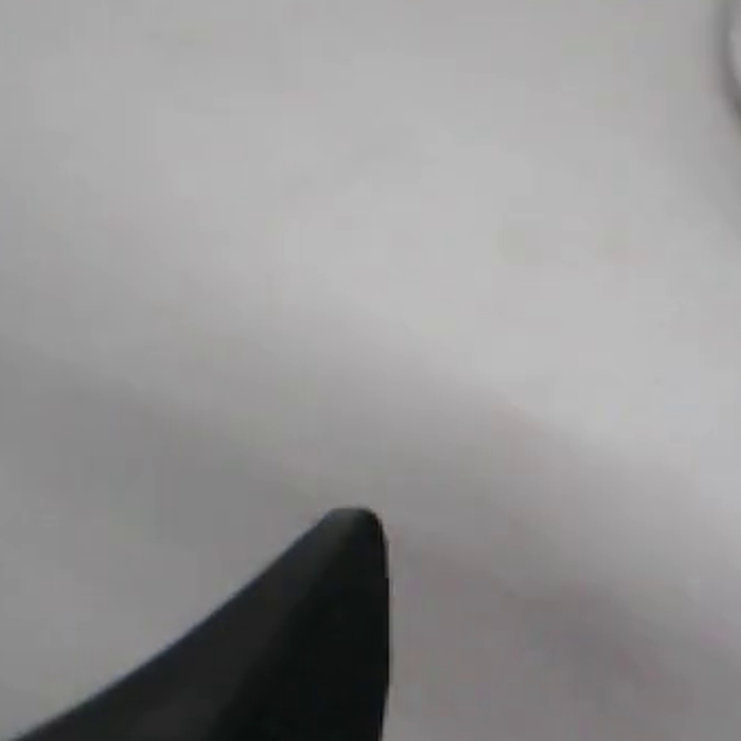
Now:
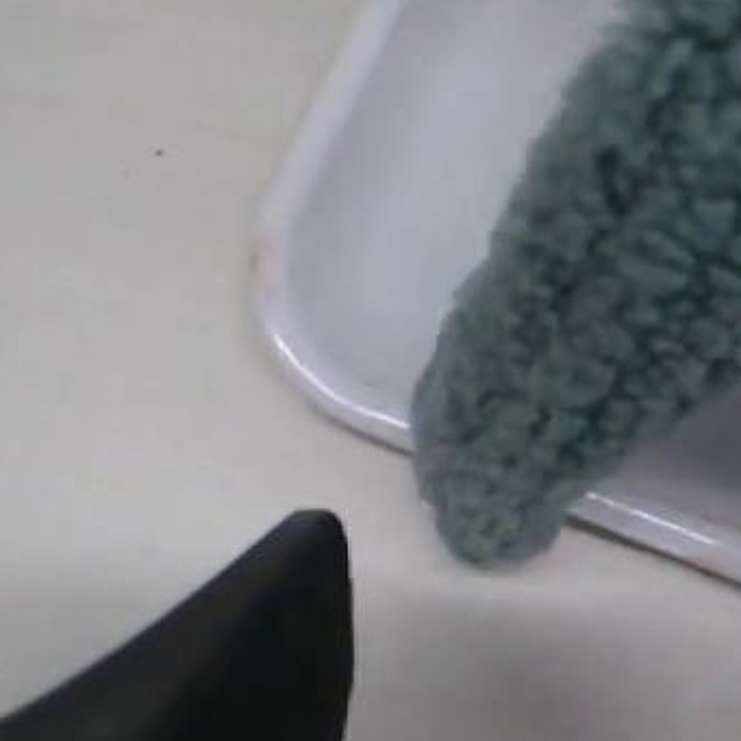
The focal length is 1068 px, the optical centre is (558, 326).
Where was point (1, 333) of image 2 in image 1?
out of view
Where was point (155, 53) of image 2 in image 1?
out of view
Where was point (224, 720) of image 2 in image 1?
on the gripper
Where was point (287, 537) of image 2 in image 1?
on the gripper
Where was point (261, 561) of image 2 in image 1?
on the gripper
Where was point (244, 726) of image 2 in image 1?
on the gripper
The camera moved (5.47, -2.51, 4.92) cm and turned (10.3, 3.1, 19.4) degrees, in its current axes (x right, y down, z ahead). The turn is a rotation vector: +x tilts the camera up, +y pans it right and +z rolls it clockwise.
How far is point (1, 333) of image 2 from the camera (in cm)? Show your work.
Same point in image 1: out of view, so can't triangulate
Depth by eye ≈ 18.9 cm
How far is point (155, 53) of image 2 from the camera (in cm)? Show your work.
Same point in image 1: out of view, so can't triangulate
Depth by eye ≈ 20.7 cm
